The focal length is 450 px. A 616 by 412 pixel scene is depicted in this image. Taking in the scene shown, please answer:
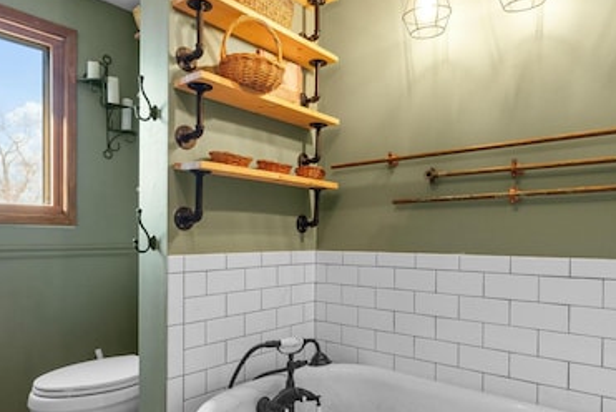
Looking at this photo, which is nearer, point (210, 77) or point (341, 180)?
point (210, 77)

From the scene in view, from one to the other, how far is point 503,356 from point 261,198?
1121 mm

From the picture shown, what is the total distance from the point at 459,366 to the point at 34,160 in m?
2.48

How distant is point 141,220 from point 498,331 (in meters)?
1.36

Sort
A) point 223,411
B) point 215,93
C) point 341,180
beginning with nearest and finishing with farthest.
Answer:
point 223,411 → point 215,93 → point 341,180

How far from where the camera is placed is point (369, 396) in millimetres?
1686

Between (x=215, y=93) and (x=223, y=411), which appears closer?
(x=223, y=411)

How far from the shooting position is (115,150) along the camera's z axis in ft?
9.31

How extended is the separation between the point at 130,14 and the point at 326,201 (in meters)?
1.90

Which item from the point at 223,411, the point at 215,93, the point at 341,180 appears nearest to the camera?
the point at 223,411

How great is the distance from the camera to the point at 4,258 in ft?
7.69

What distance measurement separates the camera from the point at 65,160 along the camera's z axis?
261 centimetres

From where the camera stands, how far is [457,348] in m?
1.66

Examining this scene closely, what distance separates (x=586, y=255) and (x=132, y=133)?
2580 mm

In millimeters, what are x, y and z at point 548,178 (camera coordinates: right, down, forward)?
(822, -90, 1514)

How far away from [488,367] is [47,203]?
2445 millimetres

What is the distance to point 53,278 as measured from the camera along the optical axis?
2528 mm

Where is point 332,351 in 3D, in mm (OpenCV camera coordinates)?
(117, 675, 2040)

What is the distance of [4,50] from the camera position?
100.0 inches

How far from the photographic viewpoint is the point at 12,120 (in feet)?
8.38

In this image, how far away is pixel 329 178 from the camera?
2131 millimetres

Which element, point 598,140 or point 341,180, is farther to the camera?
point 341,180

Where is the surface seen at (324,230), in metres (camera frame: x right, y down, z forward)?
(0.08, 0.12, 2.14)
